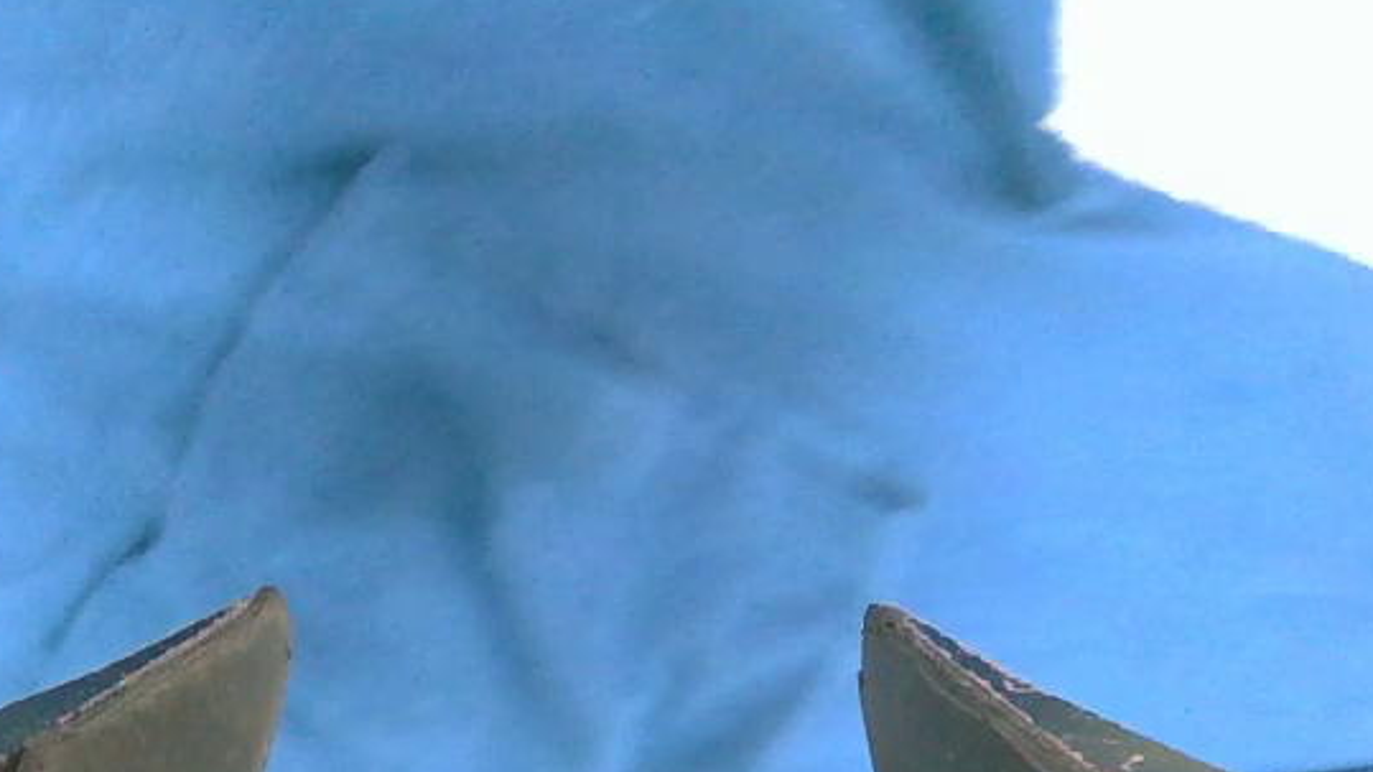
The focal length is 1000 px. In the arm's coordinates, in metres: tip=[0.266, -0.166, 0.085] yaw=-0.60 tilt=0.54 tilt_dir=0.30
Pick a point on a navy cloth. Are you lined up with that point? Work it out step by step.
Navy cloth: pixel (599, 291)
Spot straight below the gripper: (461, 434)
Error right in the picture ≈ 0.030 m
Error up in the picture ≈ 0.029 m
Picture right, in the arm's axes = (cos(yaw), sin(yaw)) = (cos(-0.60), sin(-0.60)) = (0.825, -0.565)
Picture up, in the arm's axes = (-sin(yaw), cos(yaw)) = (0.565, 0.825)
Move = error right × picture right + error up × picture up = 0.030 × (0.825, -0.565) + 0.029 × (0.565, 0.825) = (0.041, 0.007) m
New position = tip + move = (0.266, -0.166) + (0.041, 0.007) = (0.307, -0.159) m
Length of the move = √(0.041² + 0.007²) = 0.042 m
Lined up (within 0.02 m)? 0.042 ≥ 0.02, so no
